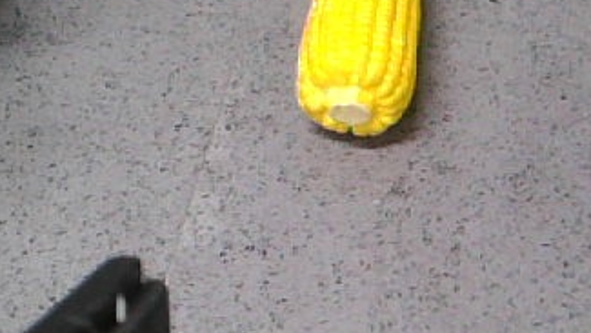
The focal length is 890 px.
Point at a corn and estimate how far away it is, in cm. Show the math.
Position in the image: (359, 44)
Opposite edges: (314, 0), (421, 8)
Apparent size = √((421 − 314)² + (8 − 0)²) = 107 px
Physical size ≈ 4.8 cm
Depth = focal length × physical size ÷ apparent size = 890 × 4.8 ÷ 107 = 39.9 cm
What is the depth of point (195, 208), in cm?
36.5
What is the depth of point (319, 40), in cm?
37.8
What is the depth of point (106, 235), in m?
0.356
